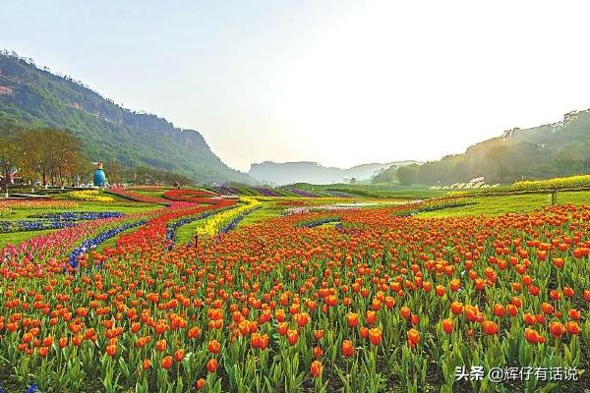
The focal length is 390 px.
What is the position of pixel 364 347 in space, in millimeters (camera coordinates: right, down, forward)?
(708, 1542, 4008)

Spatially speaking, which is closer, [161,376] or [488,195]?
[161,376]

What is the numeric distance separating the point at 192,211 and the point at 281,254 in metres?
18.6

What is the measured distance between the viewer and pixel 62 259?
10.7 meters

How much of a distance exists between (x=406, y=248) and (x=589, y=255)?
3.29m

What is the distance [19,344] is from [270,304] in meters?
3.12

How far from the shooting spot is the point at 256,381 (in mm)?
3721

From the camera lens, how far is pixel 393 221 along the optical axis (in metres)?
14.0

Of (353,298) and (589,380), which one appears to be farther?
(353,298)

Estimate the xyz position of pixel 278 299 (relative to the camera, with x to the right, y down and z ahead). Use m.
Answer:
(-0.26, 1.67, 6.38)

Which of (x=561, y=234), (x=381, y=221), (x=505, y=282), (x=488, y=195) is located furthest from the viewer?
(x=488, y=195)

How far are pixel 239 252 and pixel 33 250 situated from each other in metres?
7.53

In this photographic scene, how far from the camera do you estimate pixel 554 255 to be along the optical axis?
277 inches

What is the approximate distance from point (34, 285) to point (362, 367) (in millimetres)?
6447

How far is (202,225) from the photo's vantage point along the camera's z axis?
60.1 ft

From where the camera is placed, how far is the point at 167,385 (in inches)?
148

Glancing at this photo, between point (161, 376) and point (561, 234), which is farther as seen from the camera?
point (561, 234)

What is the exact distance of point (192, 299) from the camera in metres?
6.66

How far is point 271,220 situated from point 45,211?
20.2 m

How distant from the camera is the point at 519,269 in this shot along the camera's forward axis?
526 cm

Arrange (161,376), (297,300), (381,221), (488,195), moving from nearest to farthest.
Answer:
(161,376), (297,300), (381,221), (488,195)

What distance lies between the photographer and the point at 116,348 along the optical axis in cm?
419

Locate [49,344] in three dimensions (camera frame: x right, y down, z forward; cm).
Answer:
(-271, 164, 434)
